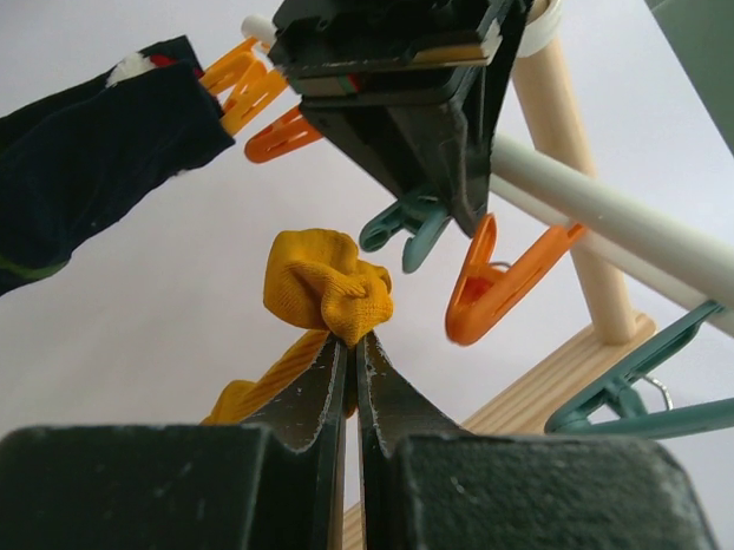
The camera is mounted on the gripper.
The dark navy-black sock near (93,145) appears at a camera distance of 24.6 cm.
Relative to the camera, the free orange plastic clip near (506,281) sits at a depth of 16.2 cm.
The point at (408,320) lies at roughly 51.5 cm from the camera.
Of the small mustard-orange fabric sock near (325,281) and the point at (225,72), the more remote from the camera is the point at (225,72).
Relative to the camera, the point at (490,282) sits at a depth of 16.4 cm.
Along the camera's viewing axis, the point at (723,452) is 49.7 cm out.
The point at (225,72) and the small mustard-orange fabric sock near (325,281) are 21.8 cm apart.
